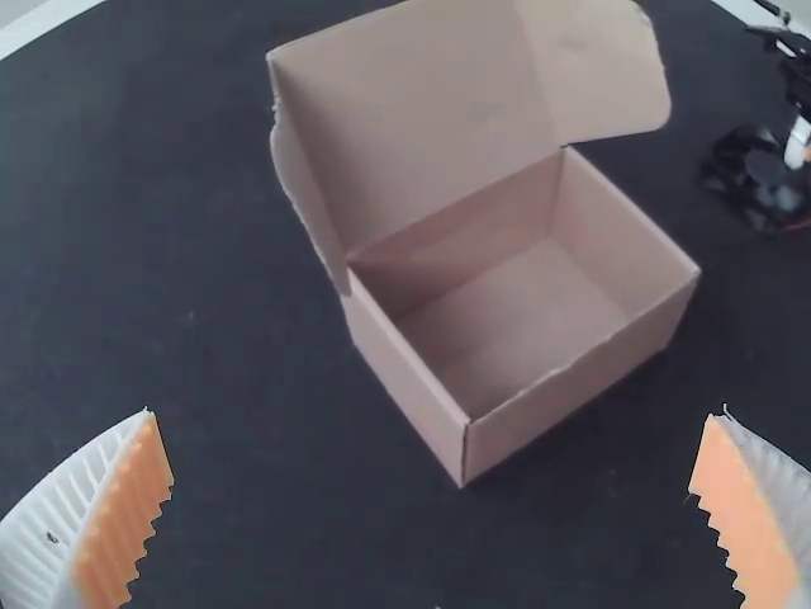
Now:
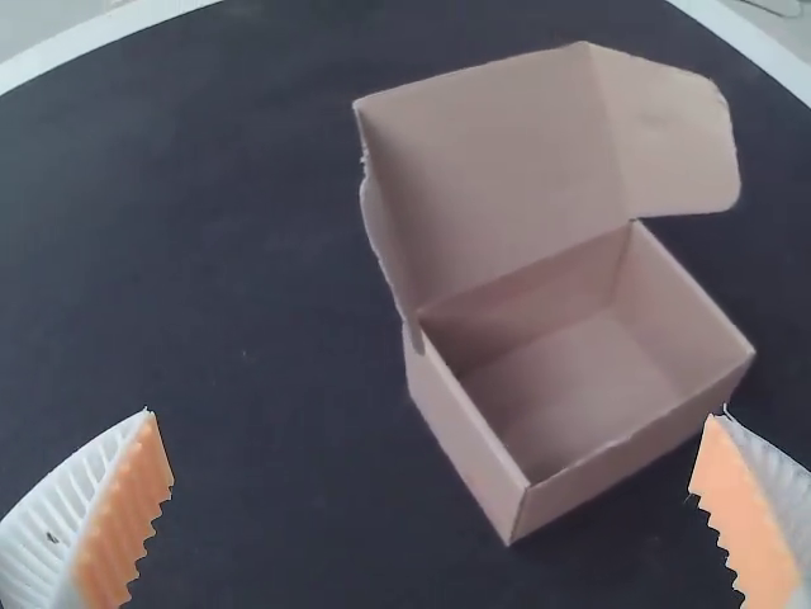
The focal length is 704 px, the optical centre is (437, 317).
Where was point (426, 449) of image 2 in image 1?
[372, 395]
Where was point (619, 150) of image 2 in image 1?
[542, 78]
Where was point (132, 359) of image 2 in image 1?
[81, 334]
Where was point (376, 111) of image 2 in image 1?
[291, 60]
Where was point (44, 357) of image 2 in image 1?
[0, 343]
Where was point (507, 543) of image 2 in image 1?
[460, 484]
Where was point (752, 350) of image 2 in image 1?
[696, 269]
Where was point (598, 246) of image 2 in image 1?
[530, 176]
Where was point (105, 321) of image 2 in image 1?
[54, 300]
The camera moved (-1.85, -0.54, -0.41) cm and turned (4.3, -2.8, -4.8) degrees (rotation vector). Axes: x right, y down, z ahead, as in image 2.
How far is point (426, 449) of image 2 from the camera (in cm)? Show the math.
Match in image 1: (372, 395)
Lens distortion: small
Without the rotation = (372, 395) rotated by (-4.3, 2.8, 4.8) degrees = (397, 444)
Disparity in x = 397 - 426 = -29 px
Pixels from centre = 397 - 437 = -40 px
Depth = (focal length · move right - pixels from centre · move ahead) / disparity = (704 · (-1.85) - (-40) · (-0.41)) / (-29) = (-1302.4 - 16.4) / (-29) = -1318.8 / (-29) = 45.5 cm
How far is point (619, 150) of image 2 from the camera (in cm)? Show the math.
Match in image 1: (542, 78)
Lens distortion: too large to triangulate
Depth by eye ≈ 41.9 cm
